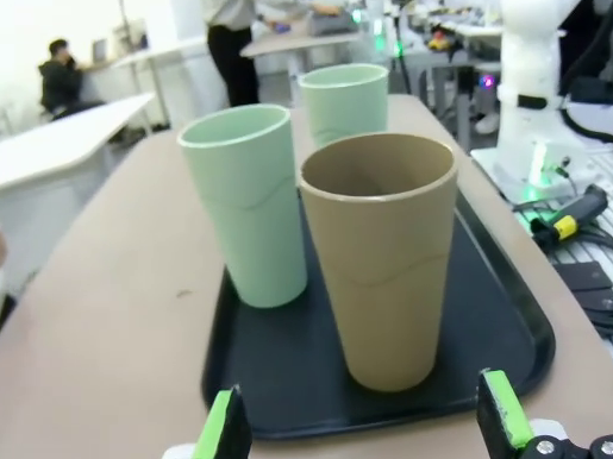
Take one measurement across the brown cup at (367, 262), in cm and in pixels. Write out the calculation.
Real size ≈ 7.1 cm
Opposite edges: (319, 262), (448, 262)
Apparent size = 448 - 319 = 129 px
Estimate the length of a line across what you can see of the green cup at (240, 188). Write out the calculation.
Real size ≈ 17.4 cm
Opposite edges: (231, 109), (255, 307)
Apparent size = sqrt((255 - 231)^2 + (307 - 109)^2) = 199 px
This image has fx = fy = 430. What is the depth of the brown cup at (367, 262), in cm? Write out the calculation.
Depth = focal length * real size / apparent size = 430 * 7.1 / 129 = 23.7 cm
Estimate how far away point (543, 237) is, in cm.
59.6
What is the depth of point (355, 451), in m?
0.256
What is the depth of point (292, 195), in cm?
33.7
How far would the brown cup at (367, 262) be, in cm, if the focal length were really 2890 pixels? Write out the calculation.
Depth = focal length * real size / apparent size = 2890 * 7.1 / 129 = 159.1 cm
